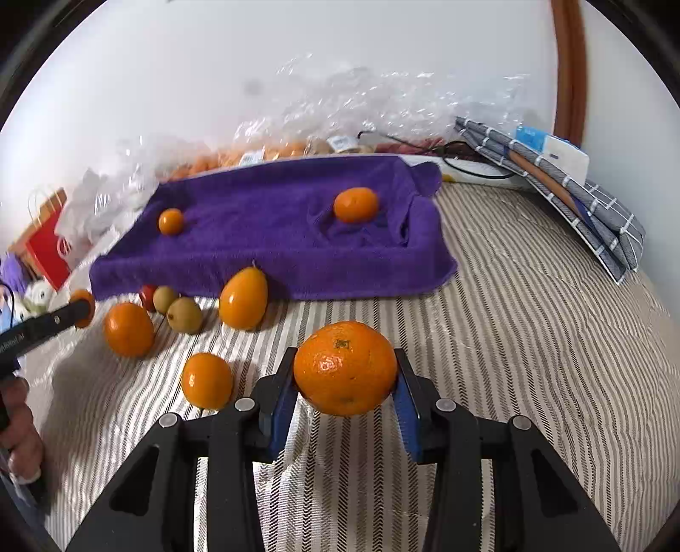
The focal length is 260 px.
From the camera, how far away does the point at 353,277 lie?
0.542 ft

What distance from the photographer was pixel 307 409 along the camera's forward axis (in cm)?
12.8

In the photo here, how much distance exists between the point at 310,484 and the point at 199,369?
80mm

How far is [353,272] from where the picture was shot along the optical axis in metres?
0.164

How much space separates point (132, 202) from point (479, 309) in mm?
486

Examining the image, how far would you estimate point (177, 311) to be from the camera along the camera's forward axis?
0.510ft

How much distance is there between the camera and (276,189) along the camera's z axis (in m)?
0.318

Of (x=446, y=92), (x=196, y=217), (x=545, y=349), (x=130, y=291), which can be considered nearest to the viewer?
(x=545, y=349)

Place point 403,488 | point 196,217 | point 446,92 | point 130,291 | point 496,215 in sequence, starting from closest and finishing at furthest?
1. point 403,488
2. point 130,291
3. point 496,215
4. point 196,217
5. point 446,92

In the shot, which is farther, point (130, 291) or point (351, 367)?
point (130, 291)

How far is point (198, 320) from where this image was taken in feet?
0.537

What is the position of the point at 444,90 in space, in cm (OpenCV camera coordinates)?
(17.2, -34.4, 33.3)

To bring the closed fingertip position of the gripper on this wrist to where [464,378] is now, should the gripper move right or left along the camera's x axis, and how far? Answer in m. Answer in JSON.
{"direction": "right", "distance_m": 0.067}

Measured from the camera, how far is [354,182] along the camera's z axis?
11.70 inches

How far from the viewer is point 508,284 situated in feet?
0.588

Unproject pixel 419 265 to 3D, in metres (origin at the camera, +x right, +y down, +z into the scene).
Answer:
(0.047, -0.015, 0.160)

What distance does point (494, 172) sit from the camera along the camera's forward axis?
0.290m

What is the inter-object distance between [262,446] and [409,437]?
1.74 inches

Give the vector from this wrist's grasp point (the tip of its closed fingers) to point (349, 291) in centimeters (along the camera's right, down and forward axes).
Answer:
(0.2, -3.4, 4.2)

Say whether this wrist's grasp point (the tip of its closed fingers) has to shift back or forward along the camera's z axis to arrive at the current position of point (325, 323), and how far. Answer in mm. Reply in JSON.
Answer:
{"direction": "forward", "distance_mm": 39}

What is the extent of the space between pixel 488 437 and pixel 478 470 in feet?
0.061

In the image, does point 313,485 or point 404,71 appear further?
point 404,71

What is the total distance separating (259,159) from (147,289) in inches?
11.49

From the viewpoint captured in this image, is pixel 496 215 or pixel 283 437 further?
pixel 496 215

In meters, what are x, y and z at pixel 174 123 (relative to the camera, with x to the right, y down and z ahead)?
(-0.375, -0.365, 0.399)

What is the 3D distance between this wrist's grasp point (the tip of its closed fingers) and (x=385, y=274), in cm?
6.1

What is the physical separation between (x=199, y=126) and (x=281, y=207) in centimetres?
37.1
